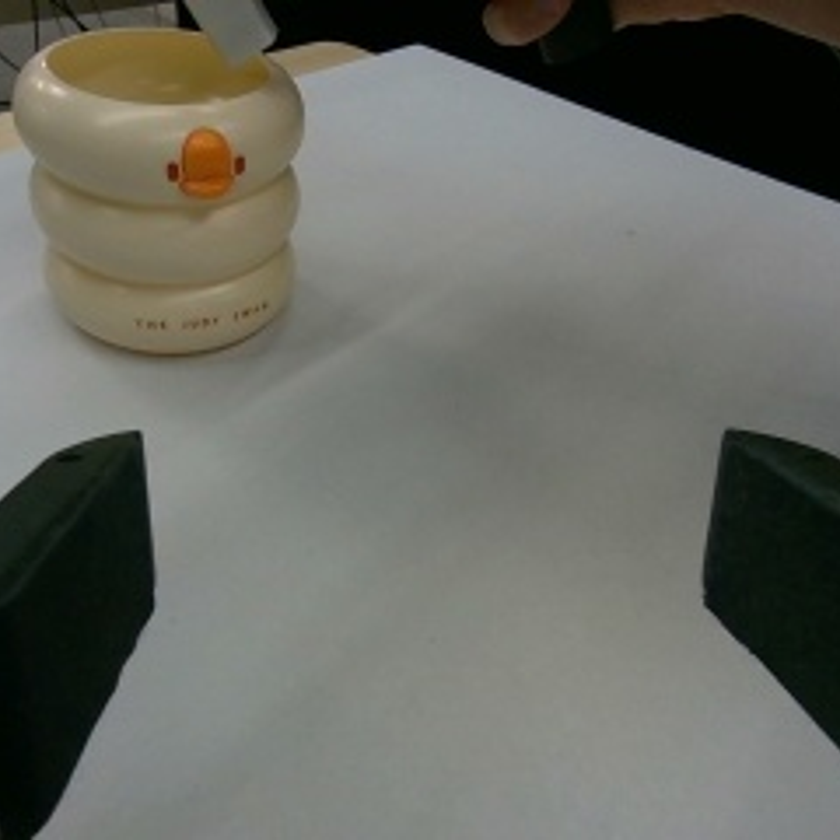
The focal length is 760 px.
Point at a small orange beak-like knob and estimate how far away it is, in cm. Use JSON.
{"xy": [208, 166], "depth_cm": 25.0}
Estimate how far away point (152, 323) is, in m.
0.291
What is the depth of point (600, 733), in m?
0.211
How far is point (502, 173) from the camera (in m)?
0.482
